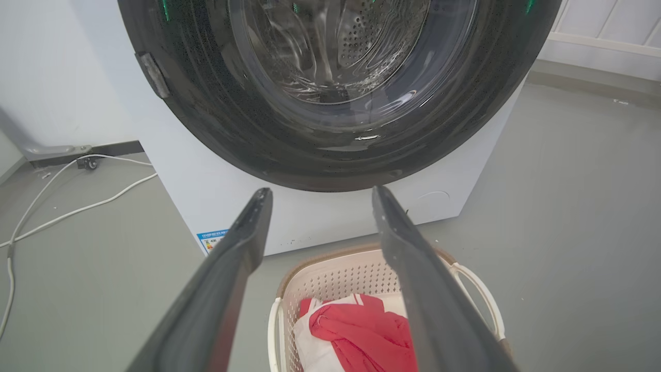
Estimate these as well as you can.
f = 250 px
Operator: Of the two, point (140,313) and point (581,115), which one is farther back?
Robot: point (581,115)
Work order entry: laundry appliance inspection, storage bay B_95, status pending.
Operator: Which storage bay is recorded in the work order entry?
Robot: The recorded storage bay is B_95.
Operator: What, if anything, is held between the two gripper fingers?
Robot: The gripper fingers are open and are not holding anything.
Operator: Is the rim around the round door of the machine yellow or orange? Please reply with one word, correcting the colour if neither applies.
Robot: Black.
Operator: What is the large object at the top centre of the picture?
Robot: It is a front-loading washing machine.
